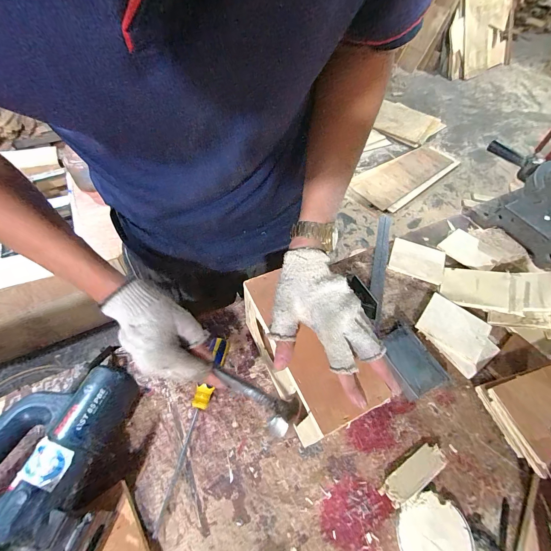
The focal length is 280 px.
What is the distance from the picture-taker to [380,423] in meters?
0.40

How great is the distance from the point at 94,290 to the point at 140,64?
0.26m

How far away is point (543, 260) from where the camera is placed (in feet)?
1.79

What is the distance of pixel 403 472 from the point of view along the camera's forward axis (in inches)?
14.28

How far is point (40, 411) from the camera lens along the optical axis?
0.34 meters

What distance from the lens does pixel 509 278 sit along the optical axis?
48.6 centimetres

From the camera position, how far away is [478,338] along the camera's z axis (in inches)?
17.85

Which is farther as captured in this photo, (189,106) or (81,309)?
(81,309)

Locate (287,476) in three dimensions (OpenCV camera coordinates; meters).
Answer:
(0.015, 0.258, 0.365)

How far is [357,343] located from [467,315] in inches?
11.06

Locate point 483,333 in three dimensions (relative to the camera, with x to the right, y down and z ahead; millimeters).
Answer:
(335, 93, 459)

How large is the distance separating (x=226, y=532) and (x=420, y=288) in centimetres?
47.4

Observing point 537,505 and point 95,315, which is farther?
point 95,315

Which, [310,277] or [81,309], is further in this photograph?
[81,309]

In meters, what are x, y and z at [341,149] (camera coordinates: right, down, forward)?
(0.076, -0.145, 0.328)

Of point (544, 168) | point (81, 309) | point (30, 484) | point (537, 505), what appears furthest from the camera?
point (81, 309)

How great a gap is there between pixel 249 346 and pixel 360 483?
23.4cm

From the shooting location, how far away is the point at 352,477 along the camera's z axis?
36.5 cm

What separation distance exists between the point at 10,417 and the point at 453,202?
2077mm

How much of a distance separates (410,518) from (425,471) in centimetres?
5.4

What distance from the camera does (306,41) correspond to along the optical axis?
0.20 m

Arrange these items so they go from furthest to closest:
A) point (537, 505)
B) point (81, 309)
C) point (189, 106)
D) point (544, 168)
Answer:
1. point (81, 309)
2. point (544, 168)
3. point (537, 505)
4. point (189, 106)

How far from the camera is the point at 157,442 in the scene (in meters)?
0.38
